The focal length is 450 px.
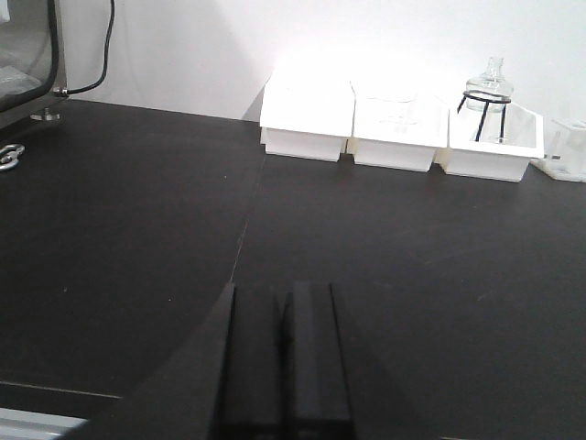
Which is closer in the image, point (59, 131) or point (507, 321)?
point (507, 321)

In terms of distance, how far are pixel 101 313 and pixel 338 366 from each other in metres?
0.341

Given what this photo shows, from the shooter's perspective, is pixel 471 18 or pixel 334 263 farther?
pixel 471 18

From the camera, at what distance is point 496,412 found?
0.325 metres

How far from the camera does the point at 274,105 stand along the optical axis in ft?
2.530

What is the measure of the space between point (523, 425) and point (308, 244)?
0.264 metres

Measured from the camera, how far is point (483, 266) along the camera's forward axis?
1.678 feet

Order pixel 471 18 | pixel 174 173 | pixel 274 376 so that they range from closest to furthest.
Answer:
pixel 274 376 < pixel 174 173 < pixel 471 18

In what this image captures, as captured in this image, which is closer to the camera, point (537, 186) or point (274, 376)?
point (274, 376)

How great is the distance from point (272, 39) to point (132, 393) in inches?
35.60

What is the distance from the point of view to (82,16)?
0.905 meters

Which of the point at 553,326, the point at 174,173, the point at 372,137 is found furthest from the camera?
the point at 372,137

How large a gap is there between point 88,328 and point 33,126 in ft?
1.864

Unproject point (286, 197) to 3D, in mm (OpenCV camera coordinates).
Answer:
(8, -5, 630)

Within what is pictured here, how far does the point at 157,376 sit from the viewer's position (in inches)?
3.08

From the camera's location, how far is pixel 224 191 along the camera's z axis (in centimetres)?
62.8

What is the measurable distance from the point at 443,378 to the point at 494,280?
0.586 ft

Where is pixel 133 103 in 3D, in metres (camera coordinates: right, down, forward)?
(-0.317, -0.211, 0.981)

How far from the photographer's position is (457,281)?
1.566ft

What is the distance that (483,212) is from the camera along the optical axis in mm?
653

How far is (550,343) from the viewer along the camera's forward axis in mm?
400

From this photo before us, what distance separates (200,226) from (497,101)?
564mm

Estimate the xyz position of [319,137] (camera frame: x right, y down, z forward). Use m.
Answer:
(0.067, -0.108, 0.774)
